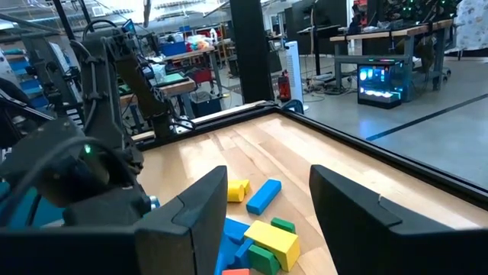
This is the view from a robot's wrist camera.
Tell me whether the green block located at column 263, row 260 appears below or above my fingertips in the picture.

Below.

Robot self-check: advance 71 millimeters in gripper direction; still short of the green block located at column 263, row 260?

Yes.

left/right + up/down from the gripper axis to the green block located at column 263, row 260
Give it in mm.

12 millimeters right / 169 millimeters down.

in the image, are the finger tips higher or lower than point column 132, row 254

Higher.

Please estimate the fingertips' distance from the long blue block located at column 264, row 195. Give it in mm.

298 millimeters.

